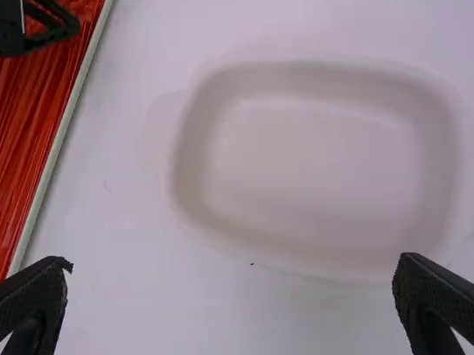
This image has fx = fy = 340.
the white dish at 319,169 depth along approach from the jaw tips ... 15.5 centimetres.
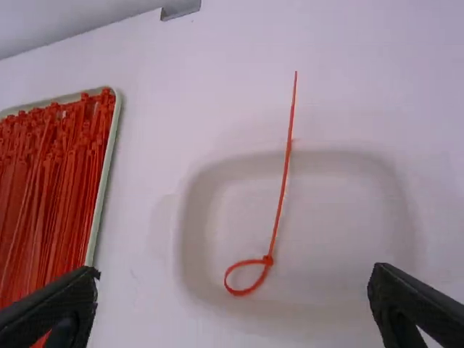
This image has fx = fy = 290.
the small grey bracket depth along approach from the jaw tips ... 40.4 centimetres.
